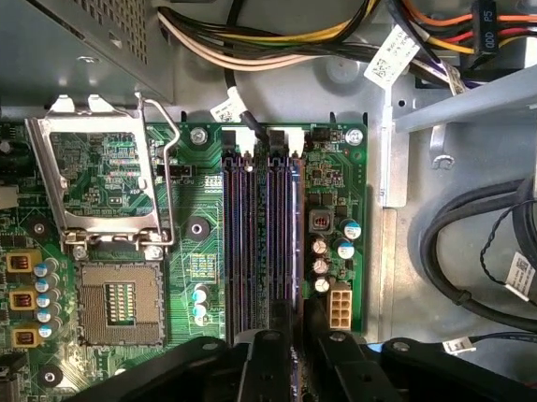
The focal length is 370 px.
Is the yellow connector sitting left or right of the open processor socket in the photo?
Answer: right
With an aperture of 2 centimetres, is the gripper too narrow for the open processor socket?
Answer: yes
